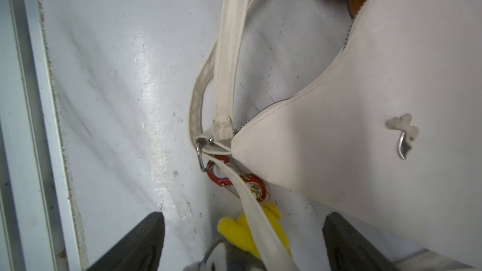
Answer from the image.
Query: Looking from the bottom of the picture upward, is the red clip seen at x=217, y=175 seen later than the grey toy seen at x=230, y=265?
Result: Yes
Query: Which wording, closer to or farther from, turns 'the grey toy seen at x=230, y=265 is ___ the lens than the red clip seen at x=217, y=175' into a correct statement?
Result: Closer to
